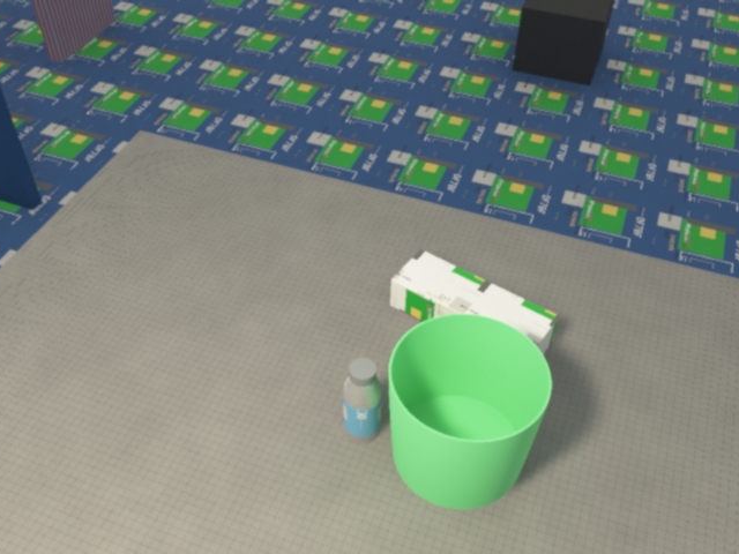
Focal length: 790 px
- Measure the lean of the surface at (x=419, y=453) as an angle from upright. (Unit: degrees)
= 3
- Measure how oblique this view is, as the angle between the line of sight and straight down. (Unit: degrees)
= 45
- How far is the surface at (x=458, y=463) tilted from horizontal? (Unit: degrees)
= 87
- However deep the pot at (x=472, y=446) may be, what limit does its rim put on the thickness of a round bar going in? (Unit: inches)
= 6.4
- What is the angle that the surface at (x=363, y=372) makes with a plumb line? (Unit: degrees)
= 89
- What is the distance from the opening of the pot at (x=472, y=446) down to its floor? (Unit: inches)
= 5.4
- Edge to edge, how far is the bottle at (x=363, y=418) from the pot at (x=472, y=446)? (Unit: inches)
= 0.5
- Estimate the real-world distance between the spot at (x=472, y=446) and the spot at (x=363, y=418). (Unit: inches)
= 6.5
